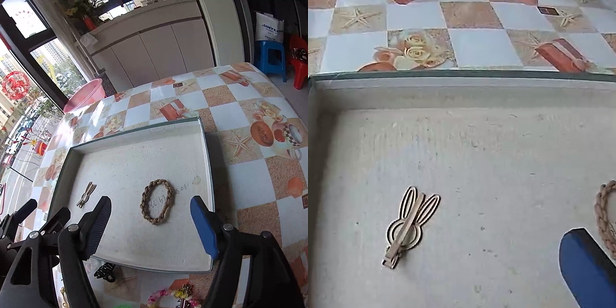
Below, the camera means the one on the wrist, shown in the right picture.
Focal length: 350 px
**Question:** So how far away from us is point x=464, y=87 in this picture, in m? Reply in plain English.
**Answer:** Roughly 0.264 metres from the viewpoint.

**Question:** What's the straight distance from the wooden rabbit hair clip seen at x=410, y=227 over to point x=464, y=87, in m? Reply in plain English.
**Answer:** approx 0.117 metres

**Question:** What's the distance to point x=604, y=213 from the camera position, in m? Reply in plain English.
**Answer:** Around 0.221 metres.

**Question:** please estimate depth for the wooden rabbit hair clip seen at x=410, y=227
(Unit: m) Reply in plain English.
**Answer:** 0.203 metres.

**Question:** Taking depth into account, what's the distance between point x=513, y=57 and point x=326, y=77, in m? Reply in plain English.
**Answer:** Close to 0.182 metres.

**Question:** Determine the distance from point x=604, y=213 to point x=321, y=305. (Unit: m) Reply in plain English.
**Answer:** I'd say 0.185 metres.

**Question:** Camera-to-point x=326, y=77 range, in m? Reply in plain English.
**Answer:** That's 0.237 metres.

